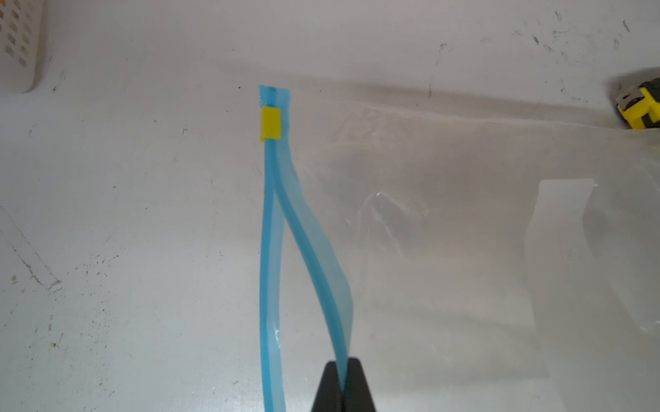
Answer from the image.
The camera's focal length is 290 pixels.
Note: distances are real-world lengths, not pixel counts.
1. What distance separates the spot at pixel (574,64) from the spot at pixel (645,299)? Tell me briefly.
About 21.4 centimeters, straight-line.
2. At what distance from the camera does the spot at pixel (67,126) appear? Tell me briefly.
Roughly 27.0 centimeters from the viewpoint.
3. What distance is the spot at pixel (9,165) from the camera at? Tell me briefly.
Approximately 26.4 centimeters.
4. Say the depth of the spot at pixel (574,64). Answer in a sentence.
Its depth is about 27.6 centimeters.
5. I want to know how far the spot at pixel (417,334) is from the spot at pixel (67,126). Tell me briefly.
Just about 35.2 centimeters.
6. How far back from the lens is the spot at pixel (117,137)? Tell me briefly.
About 26.8 centimeters.
